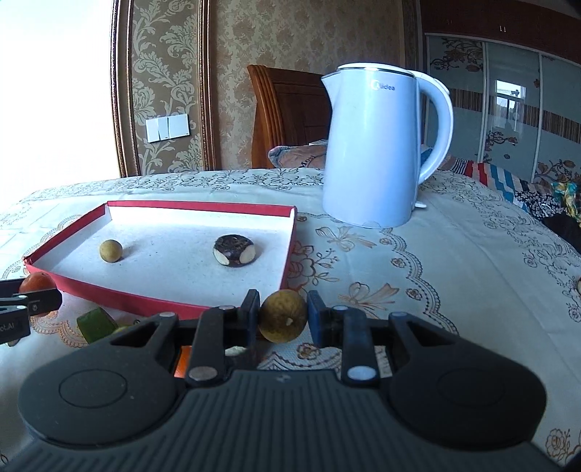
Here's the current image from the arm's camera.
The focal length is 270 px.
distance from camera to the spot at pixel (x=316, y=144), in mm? approx. 1310 millimetres
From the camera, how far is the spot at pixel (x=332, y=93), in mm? approx. 358 millimetres
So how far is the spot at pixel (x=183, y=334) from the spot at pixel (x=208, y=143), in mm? approx. 1104 millimetres
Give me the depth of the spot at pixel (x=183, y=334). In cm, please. approx. 8.6 centimetres
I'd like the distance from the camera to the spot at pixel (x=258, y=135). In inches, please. approx. 47.9 inches
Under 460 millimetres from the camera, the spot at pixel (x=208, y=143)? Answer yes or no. no
